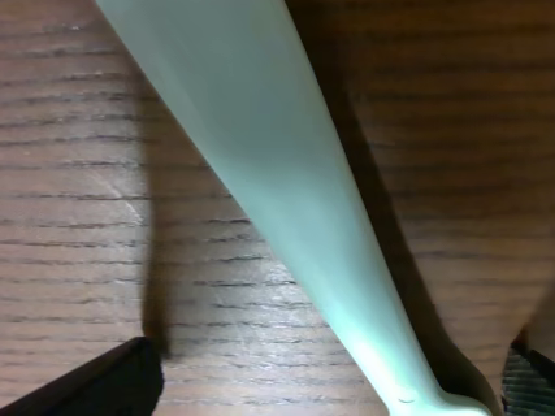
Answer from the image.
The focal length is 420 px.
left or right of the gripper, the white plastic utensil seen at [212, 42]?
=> Left.
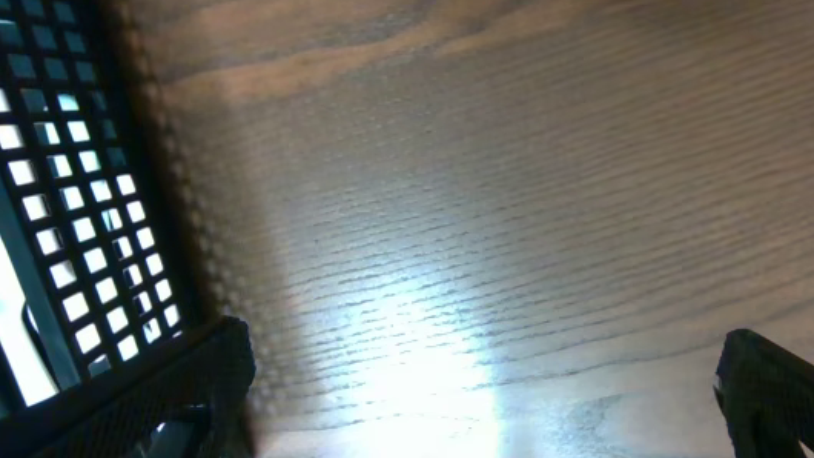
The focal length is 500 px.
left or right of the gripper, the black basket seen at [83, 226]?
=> Left.
